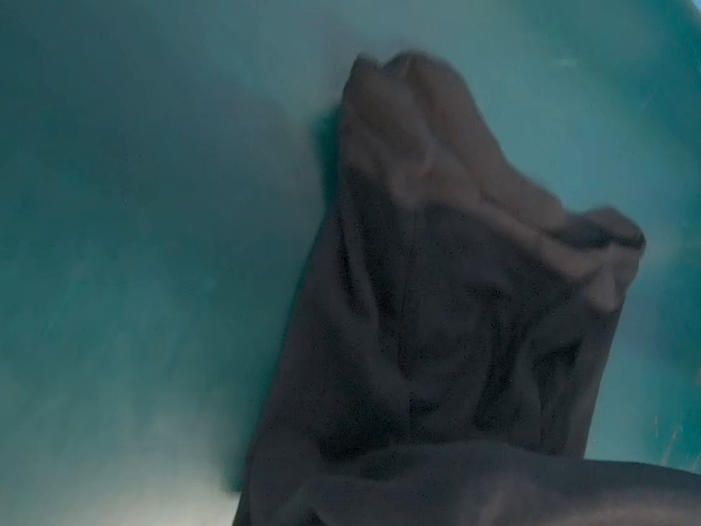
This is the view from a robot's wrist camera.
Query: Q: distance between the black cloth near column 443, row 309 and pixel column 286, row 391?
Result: 0.093 m
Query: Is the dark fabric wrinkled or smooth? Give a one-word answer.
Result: Wrinkled
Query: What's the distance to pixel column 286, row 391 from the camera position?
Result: 0.212 m
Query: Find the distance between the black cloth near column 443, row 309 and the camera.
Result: 0.235 m
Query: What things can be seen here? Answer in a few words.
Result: Dark cloth, teal surface
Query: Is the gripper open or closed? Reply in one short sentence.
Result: I can't tell, because no gripper fingers can be clearly made out in the photo.
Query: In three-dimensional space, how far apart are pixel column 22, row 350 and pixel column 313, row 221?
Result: 0.122 m
